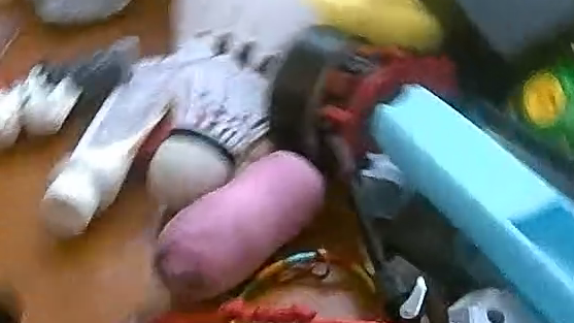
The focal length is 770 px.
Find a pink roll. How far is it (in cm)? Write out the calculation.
Location: (231, 230)
Edge pixels: (162, 281), (317, 171)
Size in pixels = sqrt((317 - 162)**2 + (281 - 171)**2) = 190 px
Real size ~ 5.9 cm
Depth = focal length * real size / size in pixels = 770 * 5.9 / 190 = 23.9 cm
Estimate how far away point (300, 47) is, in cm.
25.9
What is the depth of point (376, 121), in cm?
22.7
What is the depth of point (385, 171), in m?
0.228
